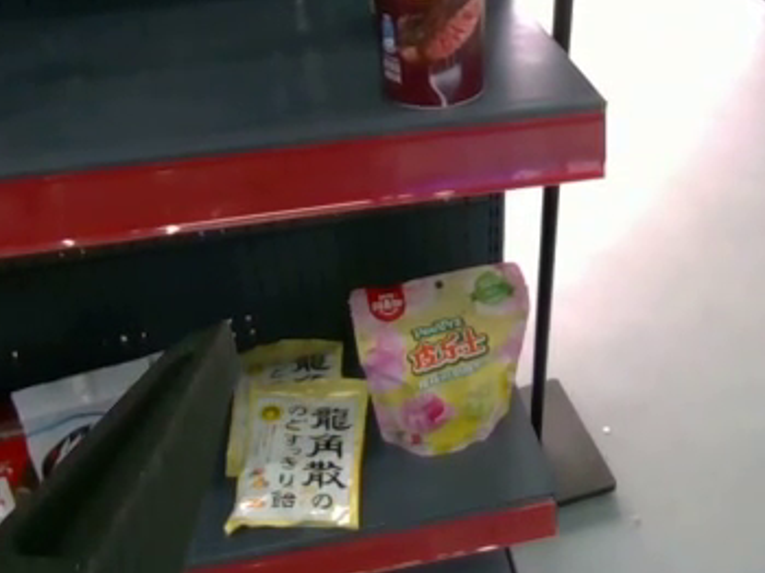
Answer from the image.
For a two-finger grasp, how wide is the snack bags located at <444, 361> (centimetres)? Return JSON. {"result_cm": 15.7}
